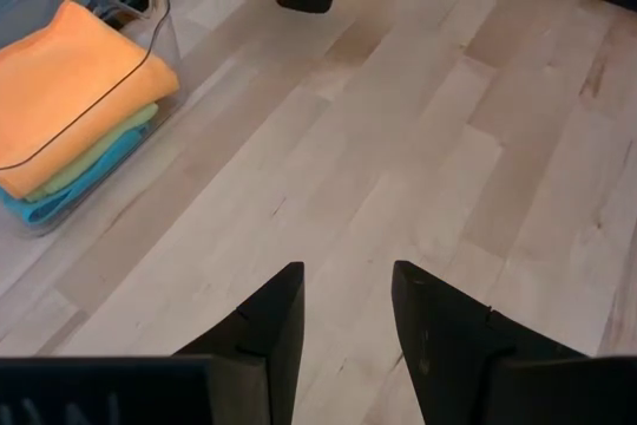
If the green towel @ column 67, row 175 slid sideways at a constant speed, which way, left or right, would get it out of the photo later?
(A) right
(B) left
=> A
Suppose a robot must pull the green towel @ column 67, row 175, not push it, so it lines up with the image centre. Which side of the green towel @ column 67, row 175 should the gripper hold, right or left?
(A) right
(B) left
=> A
